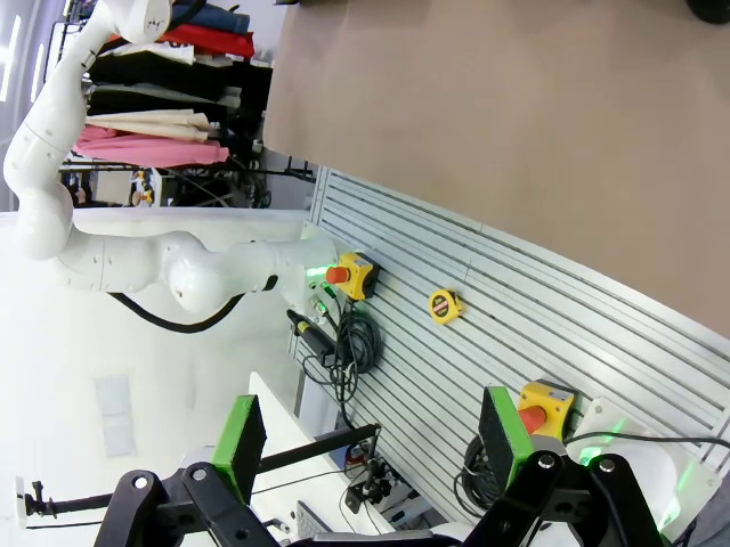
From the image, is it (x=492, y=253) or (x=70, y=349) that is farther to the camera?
(x=70, y=349)

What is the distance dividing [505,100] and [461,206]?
15.2 cm

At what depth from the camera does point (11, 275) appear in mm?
1316

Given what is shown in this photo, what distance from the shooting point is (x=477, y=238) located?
67.8 centimetres

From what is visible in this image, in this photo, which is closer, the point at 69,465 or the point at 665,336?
the point at 665,336

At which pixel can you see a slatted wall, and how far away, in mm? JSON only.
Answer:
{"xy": [478, 329], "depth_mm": 690}

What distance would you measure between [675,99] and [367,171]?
0.48 m

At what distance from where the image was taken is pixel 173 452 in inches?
85.39

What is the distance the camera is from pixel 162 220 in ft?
5.72

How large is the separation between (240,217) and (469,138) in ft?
5.63

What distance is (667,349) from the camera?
43.3cm

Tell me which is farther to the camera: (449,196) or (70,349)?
(70,349)

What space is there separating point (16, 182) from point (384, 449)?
3.106 feet

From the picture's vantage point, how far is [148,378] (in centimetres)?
192.2

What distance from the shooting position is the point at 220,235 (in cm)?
195.7

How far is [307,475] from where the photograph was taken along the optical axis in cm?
99.5

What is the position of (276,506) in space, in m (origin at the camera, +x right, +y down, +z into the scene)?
(-0.280, 0.720, 1.168)

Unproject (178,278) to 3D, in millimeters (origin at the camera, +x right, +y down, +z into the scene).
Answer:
(-359, -5, 746)
